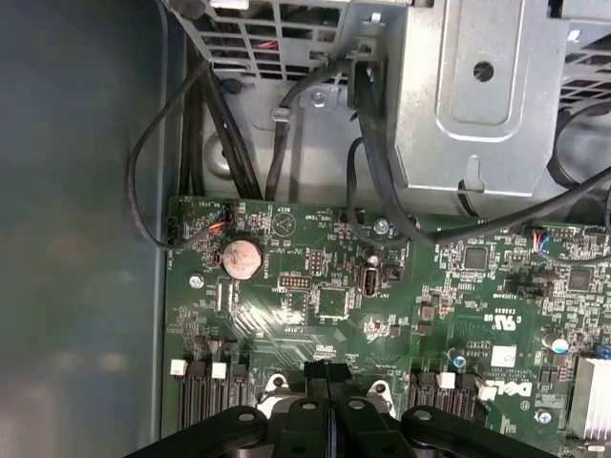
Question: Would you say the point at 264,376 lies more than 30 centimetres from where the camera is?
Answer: nope

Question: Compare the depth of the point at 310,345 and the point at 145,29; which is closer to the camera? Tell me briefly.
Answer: The point at 145,29 is closer.

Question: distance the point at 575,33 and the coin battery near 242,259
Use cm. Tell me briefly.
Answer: approx 16.0 centimetres

